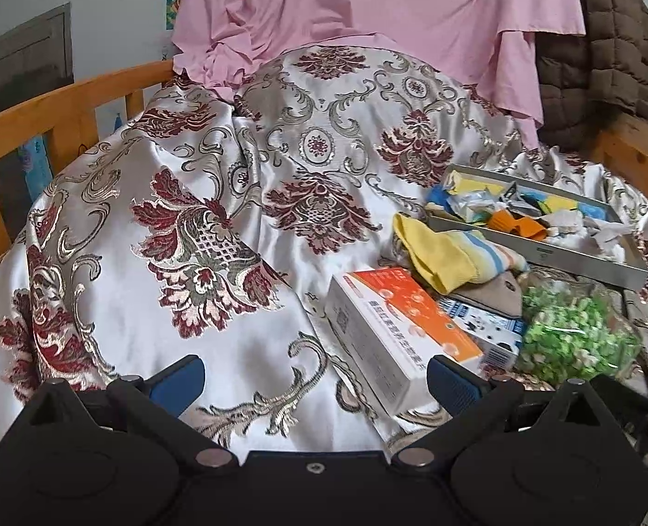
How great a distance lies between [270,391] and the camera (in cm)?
21.5

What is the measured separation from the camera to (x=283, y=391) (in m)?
0.213

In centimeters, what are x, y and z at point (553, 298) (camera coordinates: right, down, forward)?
(24.0, 3.5, 30.3)

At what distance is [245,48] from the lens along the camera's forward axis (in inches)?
33.33

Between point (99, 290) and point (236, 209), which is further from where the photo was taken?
point (236, 209)

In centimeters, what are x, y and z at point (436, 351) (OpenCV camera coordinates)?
(8.3, 6.4, 23.8)

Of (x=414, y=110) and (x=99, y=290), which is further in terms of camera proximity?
(x=414, y=110)

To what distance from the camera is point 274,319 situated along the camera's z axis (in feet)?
0.834

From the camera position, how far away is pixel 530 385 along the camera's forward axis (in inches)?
10.24

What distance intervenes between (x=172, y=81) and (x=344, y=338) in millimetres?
725

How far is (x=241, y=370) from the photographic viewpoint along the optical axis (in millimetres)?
225

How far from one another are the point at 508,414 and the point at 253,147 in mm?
416

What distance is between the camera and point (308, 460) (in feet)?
0.192

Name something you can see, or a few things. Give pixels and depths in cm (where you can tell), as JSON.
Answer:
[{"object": "blue-and-white box", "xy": [491, 326], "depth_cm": 29.8}, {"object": "wooden rail", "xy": [34, 114]}, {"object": "green-and-white bag", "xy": [576, 337], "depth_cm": 26.0}, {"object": "orange-and-white box", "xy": [395, 335], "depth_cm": 24.7}, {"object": "brown quilt", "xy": [612, 48]}, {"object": "grey metal tray", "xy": [589, 259], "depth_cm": 36.2}]

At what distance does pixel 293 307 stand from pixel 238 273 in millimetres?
50

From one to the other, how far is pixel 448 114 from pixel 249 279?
1.950 feet

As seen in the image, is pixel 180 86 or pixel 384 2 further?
pixel 384 2

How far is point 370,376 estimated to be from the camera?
25.0cm
